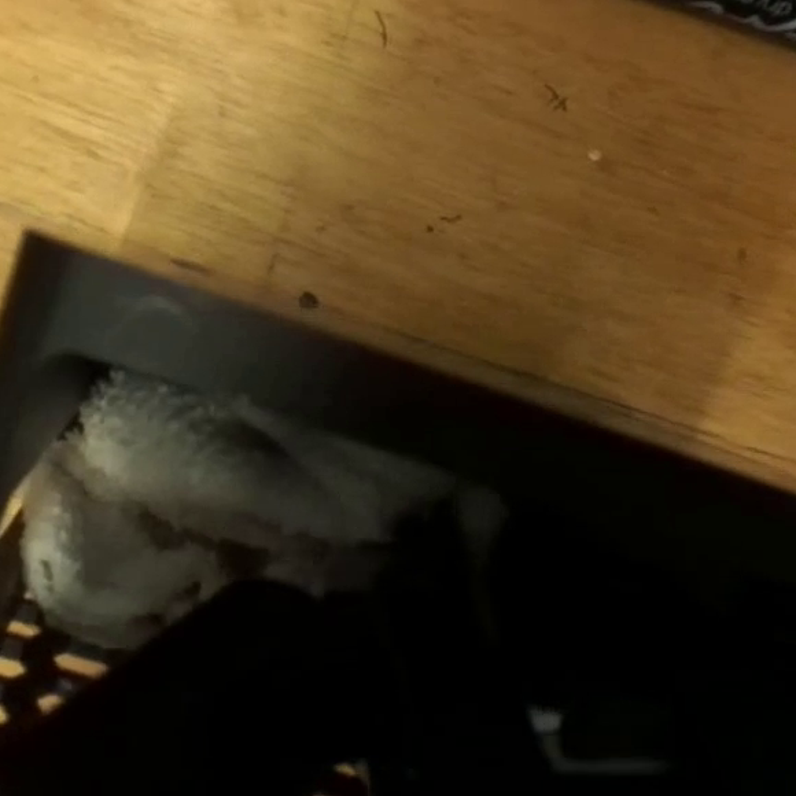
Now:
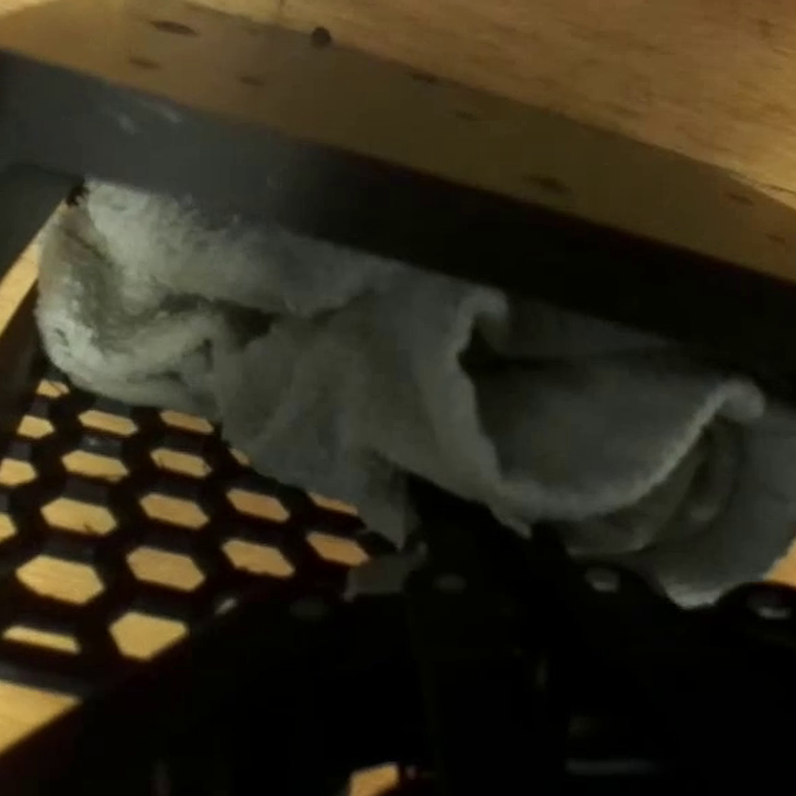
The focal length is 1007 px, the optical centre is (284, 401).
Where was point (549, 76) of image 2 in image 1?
[530, 341]
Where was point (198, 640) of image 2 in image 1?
on the gripper
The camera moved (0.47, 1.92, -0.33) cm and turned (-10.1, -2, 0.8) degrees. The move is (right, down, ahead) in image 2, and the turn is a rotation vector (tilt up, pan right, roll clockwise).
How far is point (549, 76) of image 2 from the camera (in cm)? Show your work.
Match in image 1: (530, 341)
Lens distortion: small
With the camera's turn undone = (530, 341) rotated by (10.1, 2, -0.8) degrees = (573, 154)
Shift in y = 154 - 76 = 78 px
Pixels from centre = 154 - 401 = -247 px
Depth = (focal length · move down - pixels from centre · move ahead) / shift = (1007 · 1.92 - (-247) · (-0.33)) / 78 = (1933.44 - 81.51) / 78 = 1851.93 / 78 = 23.7 cm
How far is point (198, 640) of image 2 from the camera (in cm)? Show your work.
Match in image 1: it moves with the camera, so can't triangulate
Depth by eye ≈ 11.5 cm
